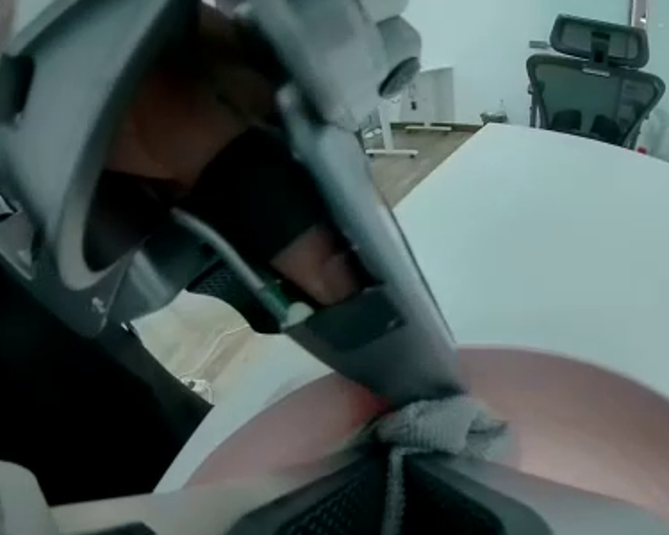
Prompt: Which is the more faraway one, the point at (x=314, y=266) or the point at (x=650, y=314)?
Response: the point at (x=650, y=314)

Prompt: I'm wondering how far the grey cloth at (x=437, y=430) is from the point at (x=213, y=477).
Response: ~0.104 m

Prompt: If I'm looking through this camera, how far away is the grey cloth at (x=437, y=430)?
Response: ~0.078 m

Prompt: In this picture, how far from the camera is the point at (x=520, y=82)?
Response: ~1.859 m

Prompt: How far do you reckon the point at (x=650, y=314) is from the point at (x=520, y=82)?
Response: ~2.805 m

